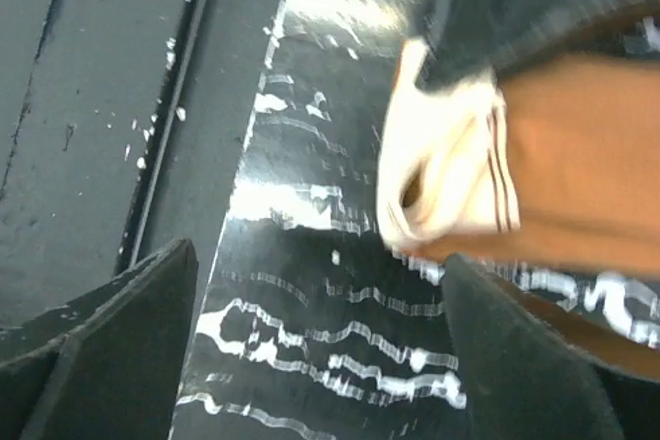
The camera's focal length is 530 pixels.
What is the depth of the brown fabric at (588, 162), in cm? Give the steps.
Real size ~ 8.9 cm
Edge pixels: (576, 266), (602, 58)
Apparent size = sqrt((602 - 576)**2 + (266 - 58)**2) = 210 px
Distance = focal length * real size / apparent size = 530 * 8.9 / 210 = 22.5 cm
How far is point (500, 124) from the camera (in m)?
0.213
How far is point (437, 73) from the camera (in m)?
0.204
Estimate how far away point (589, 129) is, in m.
0.216
